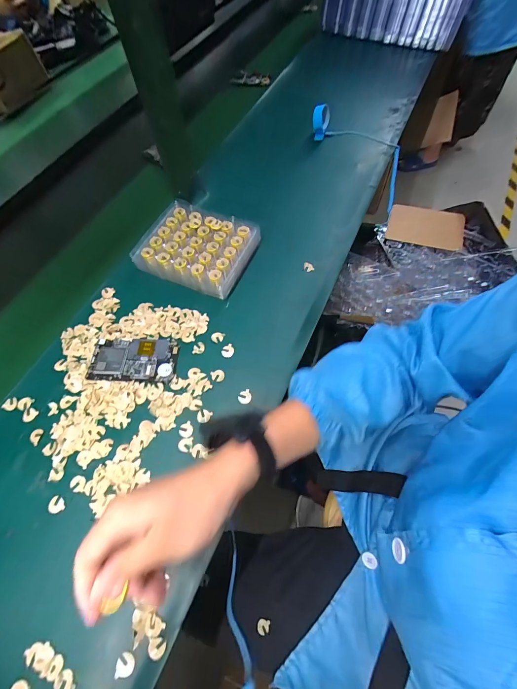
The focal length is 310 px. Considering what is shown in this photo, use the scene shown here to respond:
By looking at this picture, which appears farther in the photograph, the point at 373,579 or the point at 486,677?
the point at 373,579

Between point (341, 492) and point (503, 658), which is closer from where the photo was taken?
point (503, 658)

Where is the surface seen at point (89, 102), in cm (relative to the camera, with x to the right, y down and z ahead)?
(-40.2, -57.5, 72.9)

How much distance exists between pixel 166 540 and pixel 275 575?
13.17 inches

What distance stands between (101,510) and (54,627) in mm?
111

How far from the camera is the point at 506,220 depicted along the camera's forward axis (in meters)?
1.688

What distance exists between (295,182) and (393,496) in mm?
580

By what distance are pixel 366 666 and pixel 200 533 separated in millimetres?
339

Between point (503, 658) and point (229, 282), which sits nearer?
point (503, 658)

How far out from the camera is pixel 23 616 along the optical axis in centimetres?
32.6

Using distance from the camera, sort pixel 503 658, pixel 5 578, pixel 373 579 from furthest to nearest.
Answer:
pixel 373 579 > pixel 5 578 > pixel 503 658

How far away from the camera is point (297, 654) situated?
424mm

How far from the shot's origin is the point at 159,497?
0.260 meters

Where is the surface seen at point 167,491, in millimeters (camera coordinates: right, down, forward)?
(-78, 126, 263)

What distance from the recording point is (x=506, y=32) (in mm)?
1328

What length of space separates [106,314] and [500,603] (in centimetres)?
53.2

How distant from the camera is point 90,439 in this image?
40.2 cm

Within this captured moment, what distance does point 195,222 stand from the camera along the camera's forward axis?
52.3cm

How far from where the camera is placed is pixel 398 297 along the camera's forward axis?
612 mm

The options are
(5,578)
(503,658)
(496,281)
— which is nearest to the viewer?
(503,658)

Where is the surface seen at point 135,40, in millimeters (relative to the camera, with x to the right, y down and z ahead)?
(-152, -375, 379)

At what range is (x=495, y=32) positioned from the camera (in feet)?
4.273

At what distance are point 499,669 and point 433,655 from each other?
0.176 feet
